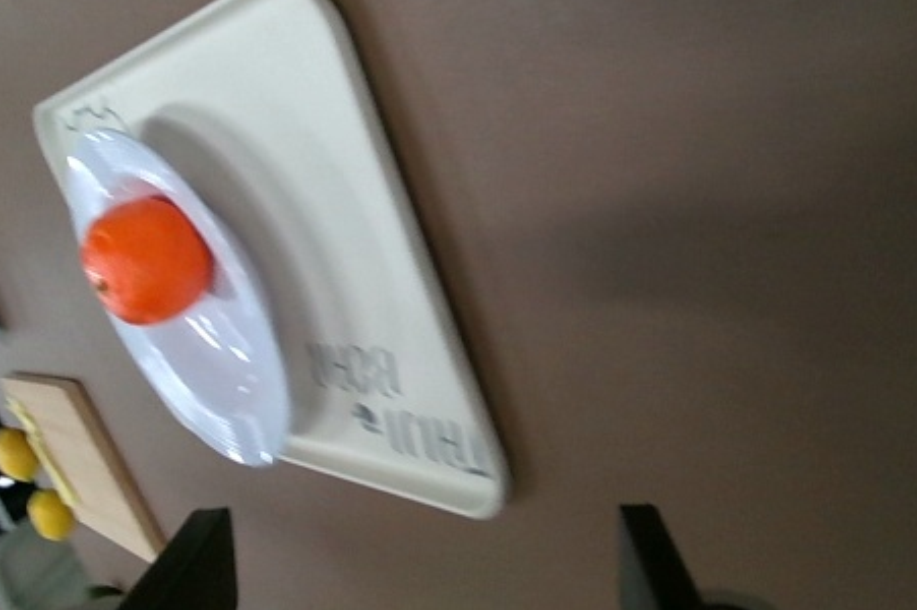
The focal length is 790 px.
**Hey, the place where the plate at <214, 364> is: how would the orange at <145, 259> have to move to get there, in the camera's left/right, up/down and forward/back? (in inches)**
Right 0.3 inches / down 2.9 inches / forward 3.6 inches

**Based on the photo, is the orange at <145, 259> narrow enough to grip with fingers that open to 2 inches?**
No

